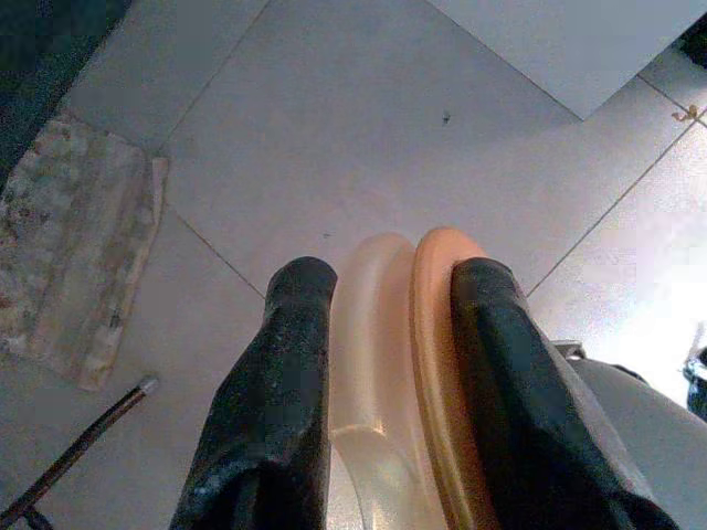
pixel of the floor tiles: (330, 131)
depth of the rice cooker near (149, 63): rice cooker not visible
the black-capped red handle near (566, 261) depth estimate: no black-capped red handle visible
